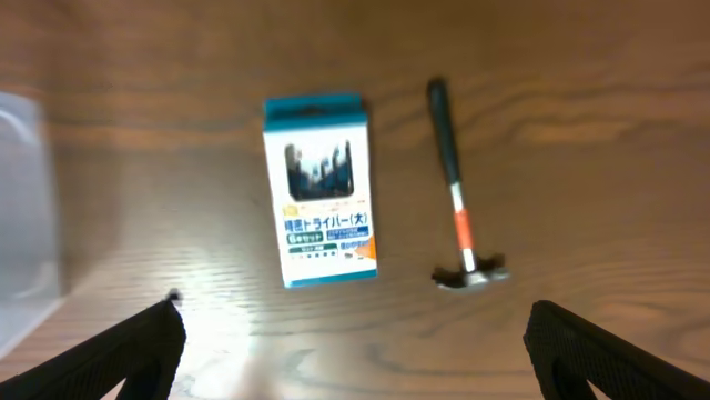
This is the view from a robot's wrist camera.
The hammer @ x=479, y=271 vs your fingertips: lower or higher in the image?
In the image, the hammer @ x=479, y=271 appears higher than the fingertips.
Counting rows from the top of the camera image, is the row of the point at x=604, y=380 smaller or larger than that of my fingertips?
The row number is larger for the point at x=604, y=380.
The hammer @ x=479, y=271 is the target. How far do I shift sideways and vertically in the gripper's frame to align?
It's 116 mm right and 126 mm down in the gripper's frame.
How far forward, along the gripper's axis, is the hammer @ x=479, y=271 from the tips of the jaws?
Approx. 201 mm.
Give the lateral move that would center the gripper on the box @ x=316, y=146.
I'd say 27 mm left.
